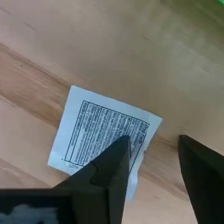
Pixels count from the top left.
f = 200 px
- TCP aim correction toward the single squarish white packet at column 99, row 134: left by 3.1 centimetres and up by 0.7 centimetres
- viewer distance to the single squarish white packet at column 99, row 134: 10.5 centimetres
